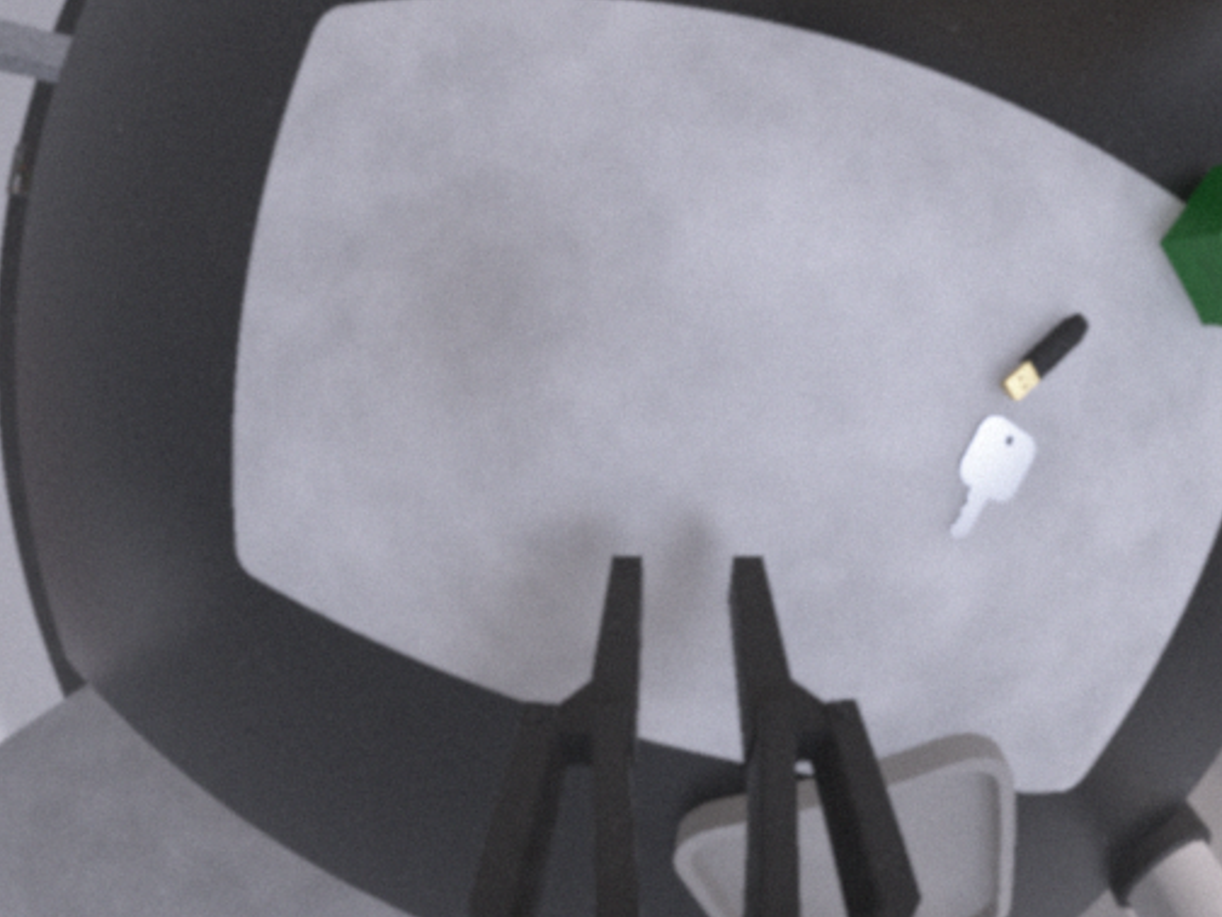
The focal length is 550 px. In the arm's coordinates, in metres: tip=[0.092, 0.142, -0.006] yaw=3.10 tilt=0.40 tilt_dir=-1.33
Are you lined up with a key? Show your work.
Key: at (990, 469)
Going straight down, the gripper lands at: (696, 527)
Offset right in the picture ≈ 0.106 m
Offset up in the picture ≈ 0.024 m
Picture right, in the arm's axes = (cos(yaw), sin(yaw)) = (cos(3.10), sin(3.10)) = (-0.999, 0.042)
Picture up, in the arm's axes = (-sin(yaw), cos(yaw)) = (-0.042, -0.999)
Move = offset right * picture right + offset up * picture up = 0.106 * (-0.999, 0.042) + 0.024 * (-0.042, -0.999) = (-0.107, -0.020) m
Target = tip + move = (0.092, 0.142) + (-0.107, -0.020) = (-0.015, 0.122) m
Length of the move = sqrt((-0.107)^2 + (-0.020)^2) = 0.109 m
Lined up (within 0.02 m)? 0.109 >= 0.02, so no
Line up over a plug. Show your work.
Plug: at (1046, 355)
Going straight down, the gripper lands at: (696, 527)
Offset right in the picture ≈ 0.121 m
Offset up in the picture ≈ 0.067 m
Picture right, in the arm's axes = (cos(yaw), sin(yaw)) = (cos(3.10), sin(3.10)) = (-0.999, 0.042)
Picture up, in the arm's axes = (-sin(yaw), cos(yaw)) = (-0.042, -0.999)
Move = offset right * picture right + offset up * picture up = 0.121 * (-0.999, 0.042) + 0.067 * (-0.042, -0.999) = (-0.124, -0.062) m
Target = tip + move = (0.092, 0.142) + (-0.124, -0.062) = (-0.032, 0.080) m
Length of the move = sqrt((-0.124)^2 + (-0.062)^2) = 0.139 m
Lined up before moving (within 0.02 m)? 0.139 >= 0.02, so no
